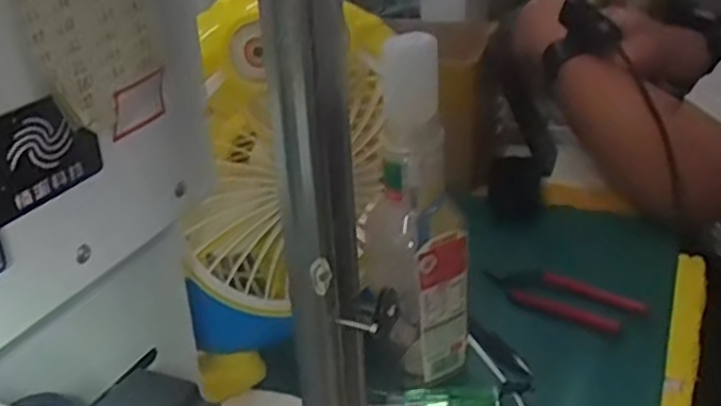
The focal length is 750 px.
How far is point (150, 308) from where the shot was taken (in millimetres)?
431

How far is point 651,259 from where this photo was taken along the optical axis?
67.5 centimetres

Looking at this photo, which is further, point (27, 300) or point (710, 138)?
point (710, 138)

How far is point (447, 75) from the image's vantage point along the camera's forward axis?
2.519 feet

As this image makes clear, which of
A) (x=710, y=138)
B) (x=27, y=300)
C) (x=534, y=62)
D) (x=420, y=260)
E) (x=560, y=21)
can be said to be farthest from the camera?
(x=534, y=62)

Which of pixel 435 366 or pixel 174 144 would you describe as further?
pixel 435 366

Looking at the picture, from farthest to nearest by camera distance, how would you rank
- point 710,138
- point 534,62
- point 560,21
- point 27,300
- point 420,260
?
point 534,62
point 560,21
point 710,138
point 420,260
point 27,300

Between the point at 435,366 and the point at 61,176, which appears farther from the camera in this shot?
the point at 435,366

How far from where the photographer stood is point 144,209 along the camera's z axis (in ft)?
1.18

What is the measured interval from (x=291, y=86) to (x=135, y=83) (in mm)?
72

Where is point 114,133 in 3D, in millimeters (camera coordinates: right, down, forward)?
(-108, -31, 329)

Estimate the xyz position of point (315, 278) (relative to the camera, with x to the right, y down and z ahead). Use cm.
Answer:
(-2.1, 3.6, 35.3)

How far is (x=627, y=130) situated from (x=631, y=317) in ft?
0.84

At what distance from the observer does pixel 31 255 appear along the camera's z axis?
29.9 cm

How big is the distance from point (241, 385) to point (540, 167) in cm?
43.8

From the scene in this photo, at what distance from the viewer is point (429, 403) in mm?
514

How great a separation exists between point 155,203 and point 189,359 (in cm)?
14.7

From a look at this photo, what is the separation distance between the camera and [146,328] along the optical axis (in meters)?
0.43

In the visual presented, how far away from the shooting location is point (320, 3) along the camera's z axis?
0.30m

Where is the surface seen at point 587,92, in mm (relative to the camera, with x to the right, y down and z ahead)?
(244, -118, 804)

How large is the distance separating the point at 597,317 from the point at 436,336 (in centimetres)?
13.8

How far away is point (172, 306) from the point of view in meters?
0.45

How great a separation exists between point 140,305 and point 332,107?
0.17m
